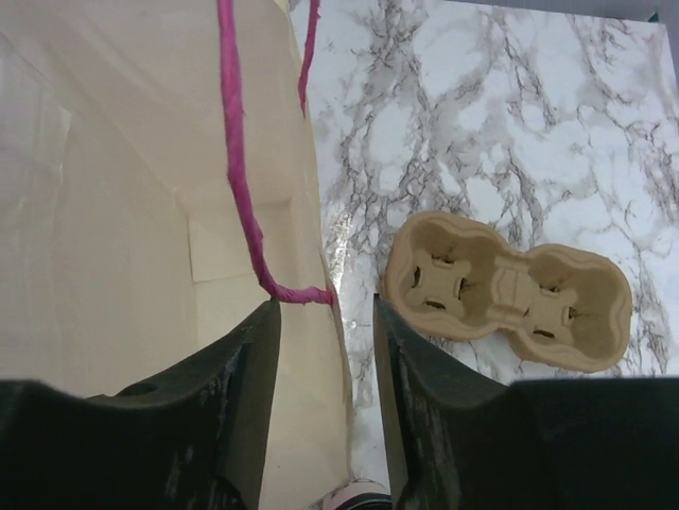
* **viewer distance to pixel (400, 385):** 3.3 inches.
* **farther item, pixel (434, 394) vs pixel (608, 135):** Pixel (608, 135).
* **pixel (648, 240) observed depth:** 17.7 inches.
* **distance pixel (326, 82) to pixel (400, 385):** 17.6 inches.
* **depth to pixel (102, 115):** 9.3 inches.
